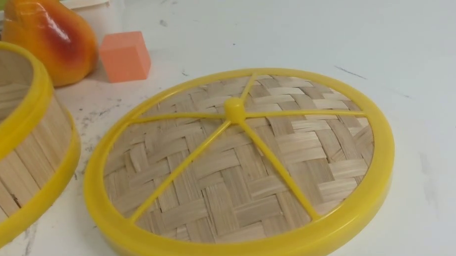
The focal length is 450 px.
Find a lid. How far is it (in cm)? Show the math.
Location: (237, 182)
Edge pixels: (87, 199), (393, 152)
Size in the image = √((393 − 87)² + (199 − 152)²) = 310 px
Real size ≈ 20.8 cm
Depth = focal length × real size ÷ size in the image = 450 × 20.8 ÷ 310 = 30.2 cm
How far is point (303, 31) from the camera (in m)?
0.486
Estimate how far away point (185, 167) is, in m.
0.296
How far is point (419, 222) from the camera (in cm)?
28.4
